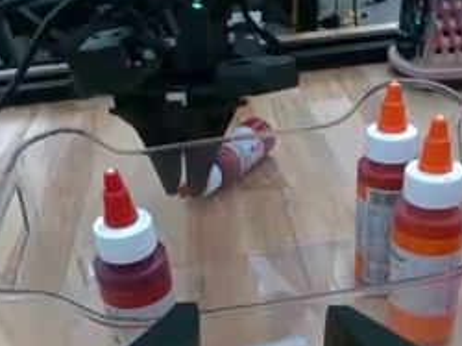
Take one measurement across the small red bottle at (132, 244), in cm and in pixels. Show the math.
Actual size ≈ 2.5 cm
Edges: (99, 253), (156, 239)
Size in pixels = √((156 − 99)² + (253 − 239)²) = 59 px
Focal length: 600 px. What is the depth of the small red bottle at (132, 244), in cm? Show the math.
Distance = focal length × actual size / size in pixels = 600 × 2.5 / 59 = 25.4 cm
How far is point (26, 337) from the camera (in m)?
0.251
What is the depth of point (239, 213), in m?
0.463
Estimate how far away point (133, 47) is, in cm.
36.6
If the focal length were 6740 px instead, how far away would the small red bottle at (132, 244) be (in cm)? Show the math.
Distance = focal length × actual size / size in pixels = 6740 × 2.5 / 59 = 285.6 cm
